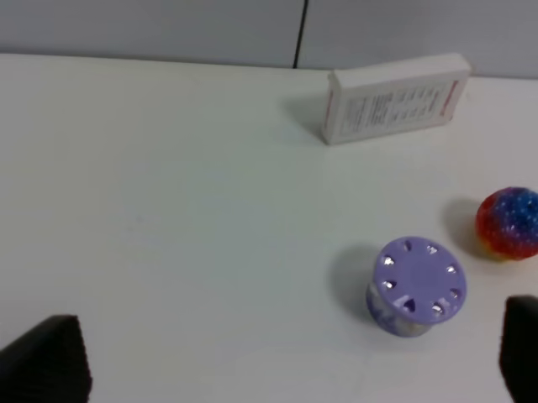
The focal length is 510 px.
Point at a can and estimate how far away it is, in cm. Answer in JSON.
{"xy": [416, 286], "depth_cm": 39.5}
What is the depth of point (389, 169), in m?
0.534
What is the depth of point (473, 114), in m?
0.599
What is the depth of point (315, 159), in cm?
52.8
